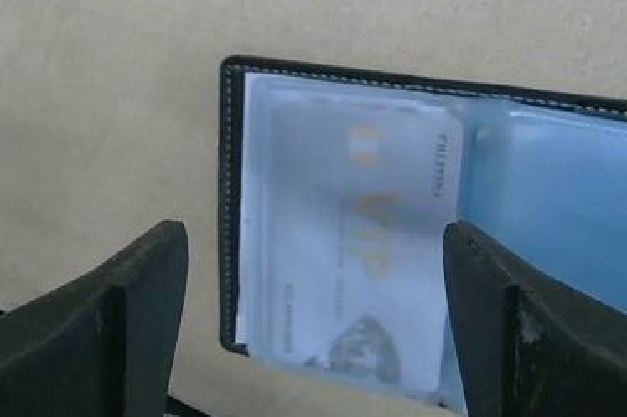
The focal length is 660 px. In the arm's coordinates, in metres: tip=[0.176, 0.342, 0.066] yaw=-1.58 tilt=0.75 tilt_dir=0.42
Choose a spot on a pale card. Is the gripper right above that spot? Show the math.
Pale card: at (359, 241)
Spot straight below the gripper: (372, 189)
Error right in the image ≈ -0.005 m
Error up in the image ≈ -0.017 m
Image right, in the arm's axes = (cos(yaw), sin(yaw)) = (cos(-1.58), sin(-1.58)) = (-0.009, -1.000)
Image up, in the arm's axes = (-sin(yaw), cos(yaw)) = (1.000, -0.009)
Move = error right · image right + error up · image up = -0.005 · (-0.009, -1.000) + (-0.017) · (1.000, -0.009) = (-0.017, 0.005) m
Target = tip + move = (0.176, 0.342) + (-0.017, 0.005) = (0.159, 0.347) m
Length of the move = √((-0.017)² + 0.005²) = 0.018 m
Lined up (within 0.02 m)? 0.018 < 0.02, so yes
